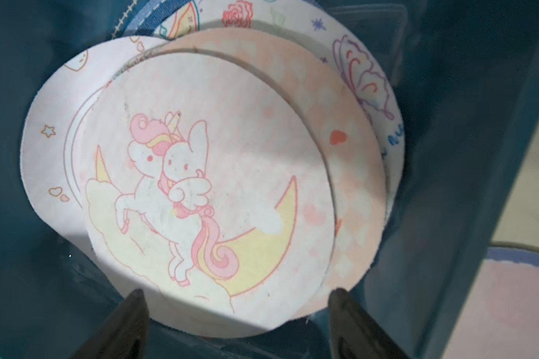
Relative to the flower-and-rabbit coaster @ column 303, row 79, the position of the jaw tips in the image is lower.
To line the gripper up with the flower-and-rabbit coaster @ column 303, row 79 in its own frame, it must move 6 cm up.
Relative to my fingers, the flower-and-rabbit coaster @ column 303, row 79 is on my right.
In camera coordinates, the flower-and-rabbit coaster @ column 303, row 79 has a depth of 14 cm.
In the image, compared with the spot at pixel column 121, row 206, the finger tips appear lower.
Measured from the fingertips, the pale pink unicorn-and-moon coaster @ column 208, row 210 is 7 cm away.
